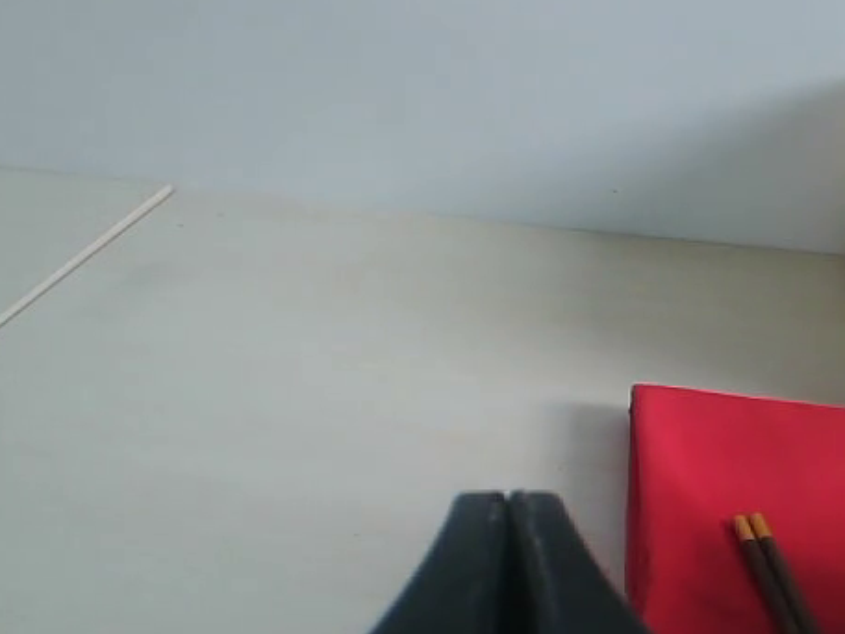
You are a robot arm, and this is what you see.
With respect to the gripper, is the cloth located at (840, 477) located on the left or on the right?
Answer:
right
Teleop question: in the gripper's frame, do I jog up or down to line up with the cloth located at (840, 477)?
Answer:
down
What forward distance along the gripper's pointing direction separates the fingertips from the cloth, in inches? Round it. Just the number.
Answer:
10
